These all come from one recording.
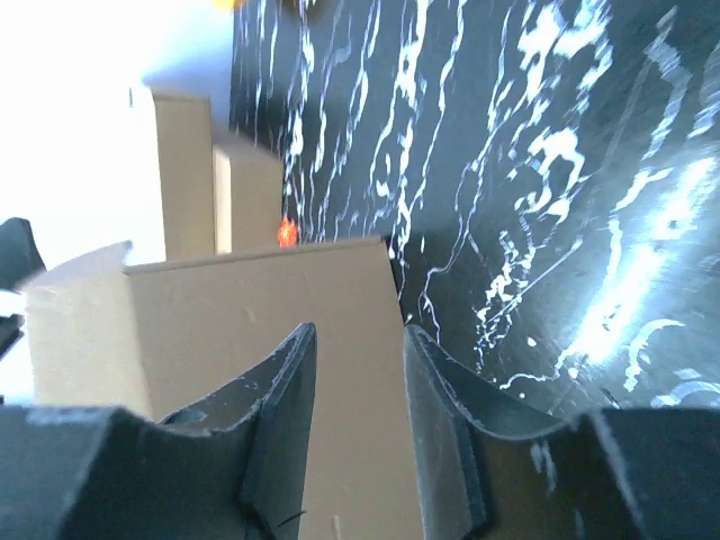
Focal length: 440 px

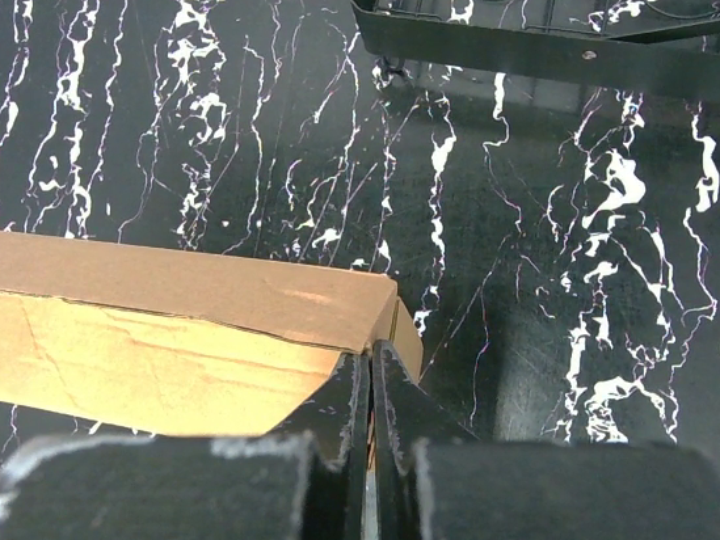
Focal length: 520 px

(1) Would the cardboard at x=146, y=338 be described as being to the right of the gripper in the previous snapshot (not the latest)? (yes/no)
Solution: no
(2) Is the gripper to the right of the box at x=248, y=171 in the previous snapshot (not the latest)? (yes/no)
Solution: yes
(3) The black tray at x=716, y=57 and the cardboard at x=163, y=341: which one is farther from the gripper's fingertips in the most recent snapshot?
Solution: black tray
